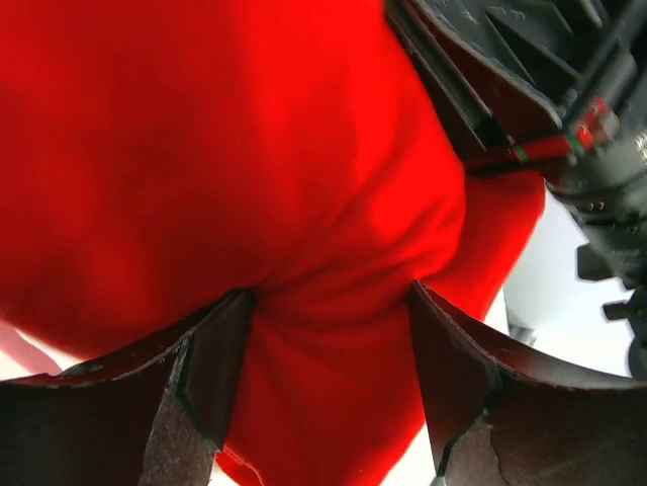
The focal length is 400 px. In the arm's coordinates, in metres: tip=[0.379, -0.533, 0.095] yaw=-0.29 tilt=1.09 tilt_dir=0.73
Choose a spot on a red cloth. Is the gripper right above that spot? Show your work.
Red cloth: pixel (200, 149)
Spot straight below the gripper: (324, 294)
Error right in the picture ≈ -0.049 m
Error up in the picture ≈ 0.048 m
Picture right, in the arm's axes = (cos(yaw), sin(yaw)) = (cos(-0.29), sin(-0.29)) = (0.958, -0.286)
Picture up, in the arm's axes = (-sin(yaw), cos(yaw)) = (0.286, 0.958)
Move = error right × picture right + error up × picture up = -0.049 × (0.958, -0.286) + 0.048 × (0.286, 0.958) = (-0.033, 0.060) m
New position = tip + move = (0.379, -0.533) + (-0.033, 0.060) = (0.346, -0.473) m
Distance to move = √((-0.033)² + 0.060²) = 0.068 m
Lined up (within 0.02 m)? 0.068 ≥ 0.02, so no
